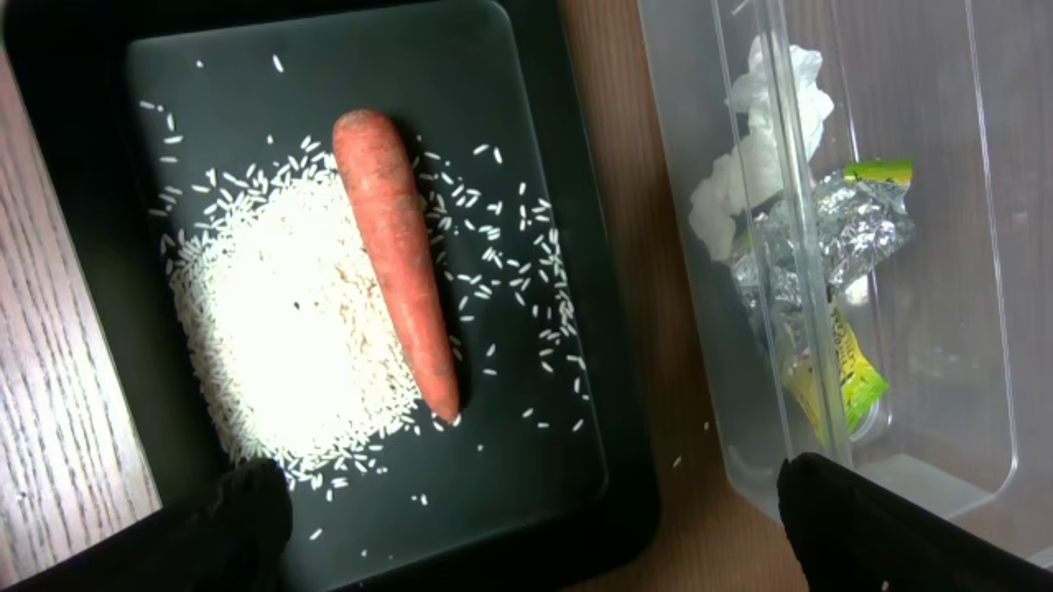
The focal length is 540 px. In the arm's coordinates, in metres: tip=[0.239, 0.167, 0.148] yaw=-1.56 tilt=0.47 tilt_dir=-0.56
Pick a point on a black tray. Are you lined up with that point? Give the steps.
Black tray: pixel (538, 517)
Going straight down, the gripper lands at: (442, 353)
Offset right in the image ≈ 0.049 m
Offset up in the image ≈ -0.088 m
Image right, in the arm's axes = (cos(yaw), sin(yaw)) = (cos(-1.56), sin(-1.56)) = (0.011, -1.000)
Image up, in the arm's axes = (-sin(yaw), cos(yaw)) = (1.000, 0.011)
Move = offset right × image right + offset up × image up = 0.049 × (0.011, -1.000) + (-0.088) × (1.000, 0.011) = (-0.087, -0.050) m
New position = tip + move = (0.239, 0.167) + (-0.087, -0.050) = (0.152, 0.117) m
Length of the move = √((-0.087)² + (-0.050)²) = 0.100 m
Lined up (within 0.02 m)? 0.100 ≥ 0.02, so no
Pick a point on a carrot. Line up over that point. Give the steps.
Carrot: pixel (367, 145)
Going straight down, the gripper lands at: (442, 353)
Offset right in the image ≈ -0.030 m
Offset up in the image ≈ 0.086 m
Image right, in the arm's axes = (cos(yaw), sin(yaw)) = (cos(-1.56), sin(-1.56)) = (0.011, -1.000)
Image up, in the arm's axes = (-sin(yaw), cos(yaw)) = (1.000, 0.011)
Move = offset right × image right + offset up × image up = -0.030 × (0.011, -1.000) + 0.086 × (1.000, 0.011) = (0.086, 0.031) m
New position = tip + move = (0.239, 0.167) + (0.086, 0.031) = (0.325, 0.198) m
Length of the move = √(0.086² + 0.031²) = 0.091 m
Lined up before moving (within 0.02 m)? 0.091 ≥ 0.02, so no
